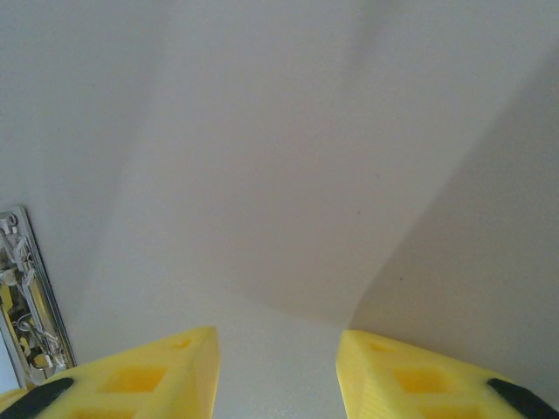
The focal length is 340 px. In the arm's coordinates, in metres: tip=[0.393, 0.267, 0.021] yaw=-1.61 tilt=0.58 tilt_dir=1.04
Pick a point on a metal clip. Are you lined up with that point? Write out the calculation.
Metal clip: at (31, 326)
Going straight down, the gripper lands at: (292, 334)
Gap right in the image ≈ -0.144 m
Gap up in the image ≈ -0.033 m (as if seen from straight overhead; perspective puts the point's pixel above the landing spot)
Image right, in the arm's axes = (cos(yaw), sin(yaw)) = (cos(-1.61), sin(-1.61)) = (-0.039, -0.999)
Image up, in the arm's axes = (-sin(yaw), cos(yaw)) = (0.999, -0.039)
Move = gap right × image right + gap up × image up = -0.144 × (-0.039, -0.999) + (-0.033) × (0.999, -0.039) = (-0.027, 0.145) m
Target = tip + move = (0.393, 0.267) + (-0.027, 0.145) = (0.366, 0.412) m
Distance to move = √((-0.027)² + 0.145²) = 0.147 m
Lined up (within 0.02 m)? 0.147 ≥ 0.02, so no
